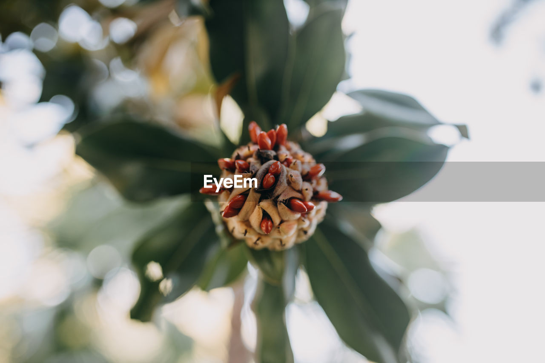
> Is the magnolia seed pod @ 274,192 small enough across to fit a 40 mm opening? True or false?
false
> Identify the one closer to the camera: the magnolia seed pod @ 274,192 or the glossy dark green leaf @ 385,114. Use a full sentence.
Between the magnolia seed pod @ 274,192 and the glossy dark green leaf @ 385,114, the one closer to the camera is the magnolia seed pod.
